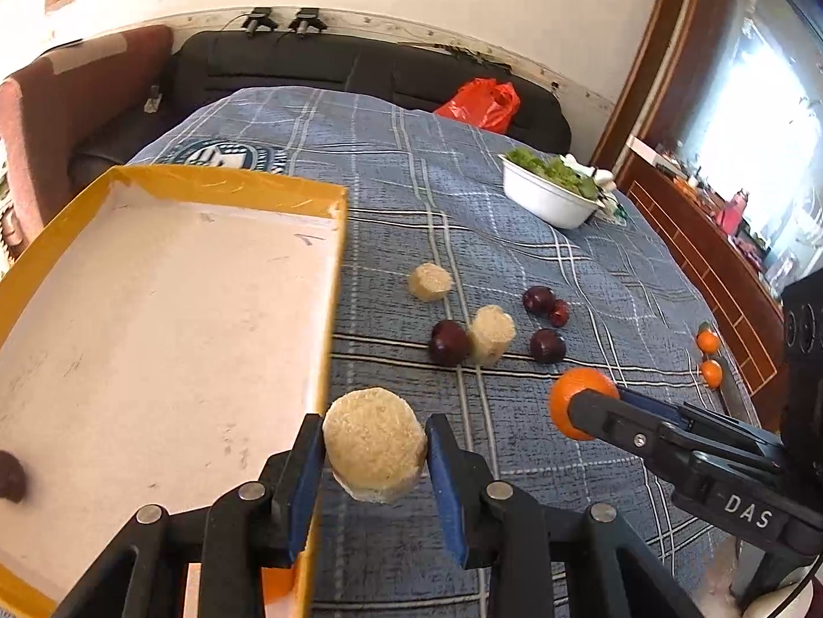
<question>The yellow tray at (329, 311) doesn't move. Which direction in the frame, up or down, does the tan round chunk at (375, 453) have to travel to reach it?</question>
<answer>Up</answer>
<question>Imagine the robot picked up the tan round chunk at (375, 453) and placed it at the yellow tray at (329, 311). Would it have moved the object closer to the camera or farther from the camera?</question>
<answer>Farther</answer>
<question>Check this for me: is the tan round chunk at (375, 453) wider than 7 cm?</question>
<answer>No</answer>
